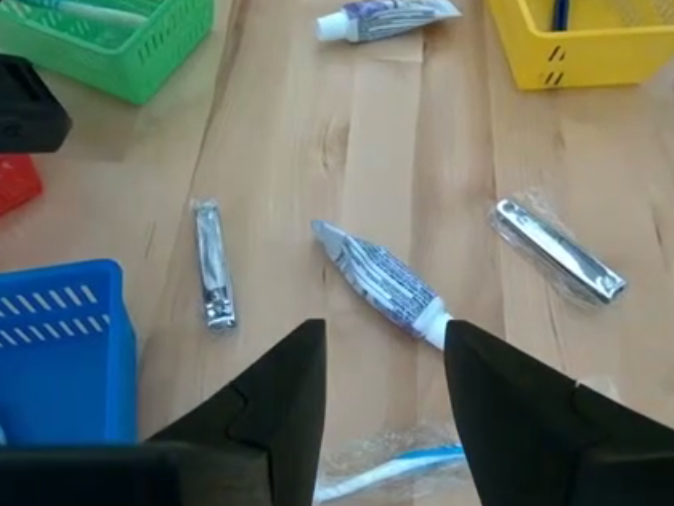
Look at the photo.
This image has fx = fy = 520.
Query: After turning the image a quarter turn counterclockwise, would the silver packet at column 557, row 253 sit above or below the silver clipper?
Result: above
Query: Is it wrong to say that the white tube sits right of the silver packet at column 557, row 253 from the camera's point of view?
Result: yes
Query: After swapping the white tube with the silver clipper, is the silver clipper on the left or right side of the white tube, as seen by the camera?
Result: right
